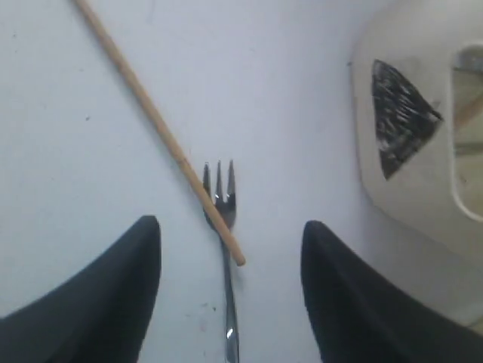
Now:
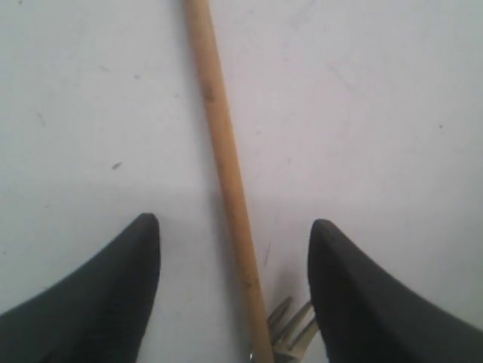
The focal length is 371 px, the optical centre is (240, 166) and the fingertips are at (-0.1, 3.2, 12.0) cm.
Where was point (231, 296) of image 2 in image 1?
[180, 185]
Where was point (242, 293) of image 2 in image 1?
[180, 170]
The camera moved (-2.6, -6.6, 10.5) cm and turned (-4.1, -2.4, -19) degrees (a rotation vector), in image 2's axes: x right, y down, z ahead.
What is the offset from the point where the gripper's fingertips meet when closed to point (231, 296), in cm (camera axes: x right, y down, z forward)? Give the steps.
Same point in image 1: (180, 185)
Lens distortion: small
Corrected for the turn = (180, 185) rotated by (4.1, 2.4, 19) degrees = (197, 141)
Parallax in y = 141 - 296 = -155 px
Pixels from centre = 141 - 166 = -25 px
Depth = (focal length × move down - pixels from centre × move ahead) / parallax = (371 × (-6.6) - (-25) × 10.5) / (-155) = (-2448.6 - (-262.5)) / (-155) = -2186.1 / (-155) = 14.1 cm
Right of the camera = (x - centre x) × depth / focal length = (231 - 240) × 14.1 / 371 = -0.3 cm
Down from the camera = (y - centre y) × depth / focal length = (296 - 166) × 14.1 / 371 = 4.9 cm
Offset = (right, down, depth) - fingertips = (-0.3, 4.9, 14.1) - (-0.1, 3.2, 12.0) = (-0.2, 1.7, 2.1) cm
Between the fingers? no
